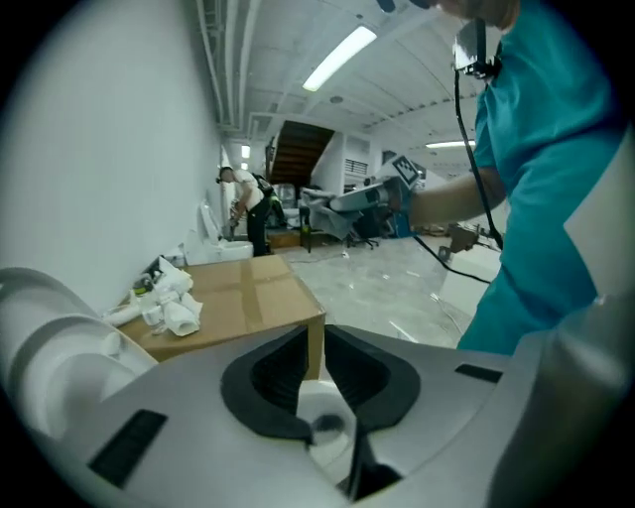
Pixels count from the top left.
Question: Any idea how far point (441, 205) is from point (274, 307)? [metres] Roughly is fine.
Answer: around 0.52 metres

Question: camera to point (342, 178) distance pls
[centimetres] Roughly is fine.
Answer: around 327 centimetres

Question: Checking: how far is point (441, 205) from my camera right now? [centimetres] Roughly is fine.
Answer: around 24 centimetres

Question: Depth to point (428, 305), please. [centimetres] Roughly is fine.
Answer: around 135 centimetres

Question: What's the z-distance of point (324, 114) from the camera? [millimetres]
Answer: around 2341 millimetres

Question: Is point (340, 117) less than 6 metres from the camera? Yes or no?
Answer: yes

